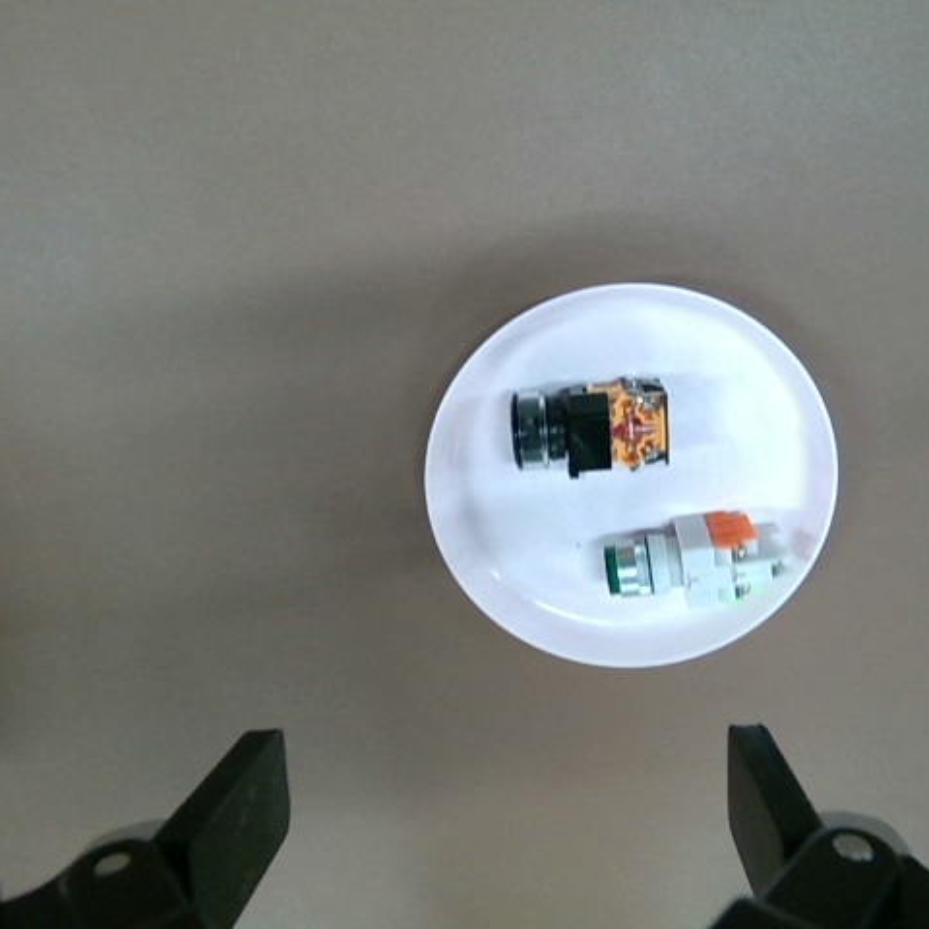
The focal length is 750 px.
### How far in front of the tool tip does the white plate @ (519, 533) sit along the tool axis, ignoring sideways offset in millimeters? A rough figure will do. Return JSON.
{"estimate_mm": 201}

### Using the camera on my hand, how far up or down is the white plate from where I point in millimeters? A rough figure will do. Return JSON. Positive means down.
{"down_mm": -5}

